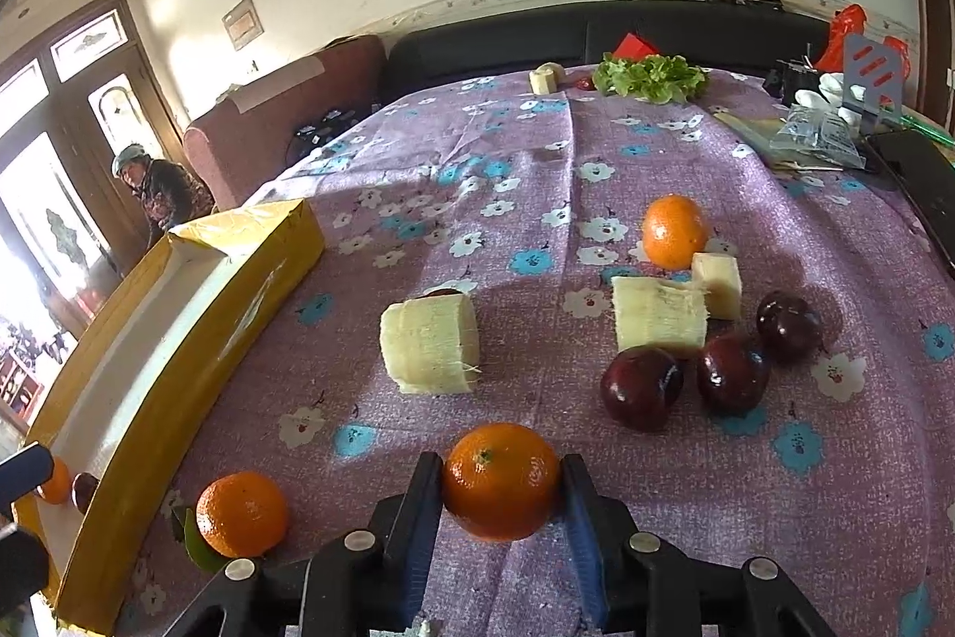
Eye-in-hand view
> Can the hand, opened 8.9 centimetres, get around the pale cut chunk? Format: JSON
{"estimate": true}
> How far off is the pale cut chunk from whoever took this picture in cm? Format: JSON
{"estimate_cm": 14.2}
